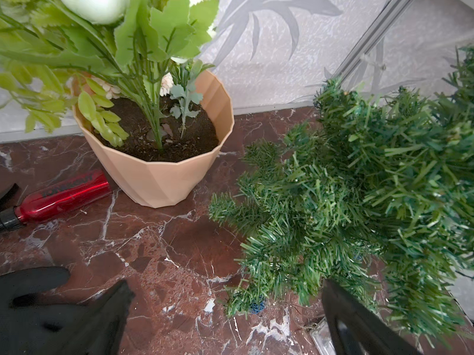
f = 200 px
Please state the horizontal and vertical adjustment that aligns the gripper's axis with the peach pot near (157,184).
left: 88 mm, down: 35 mm

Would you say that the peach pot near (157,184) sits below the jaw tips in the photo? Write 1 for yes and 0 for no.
0

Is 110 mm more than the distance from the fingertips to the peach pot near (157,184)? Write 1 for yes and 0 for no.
0

